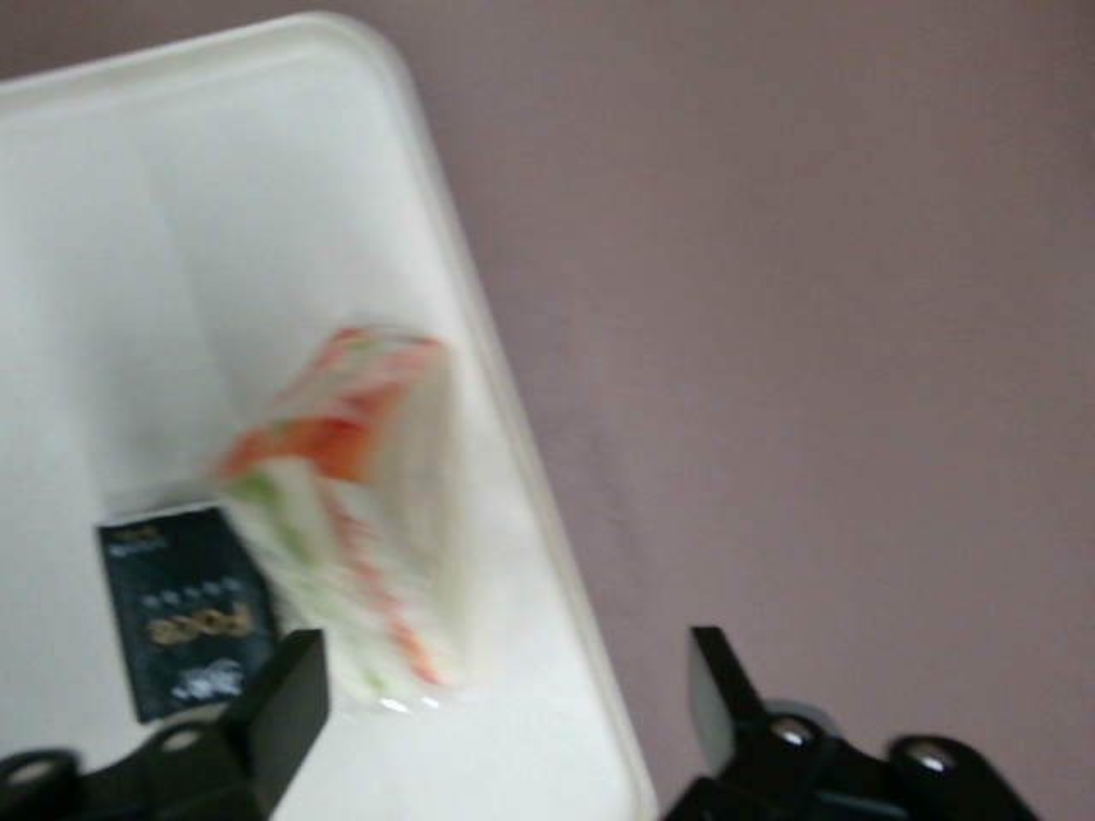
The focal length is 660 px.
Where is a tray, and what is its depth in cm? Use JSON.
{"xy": [206, 223], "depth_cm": 26.3}
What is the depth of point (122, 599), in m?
0.232
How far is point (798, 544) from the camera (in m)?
0.309
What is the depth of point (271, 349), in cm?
26.6
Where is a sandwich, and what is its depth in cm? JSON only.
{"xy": [349, 498], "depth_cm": 20.1}
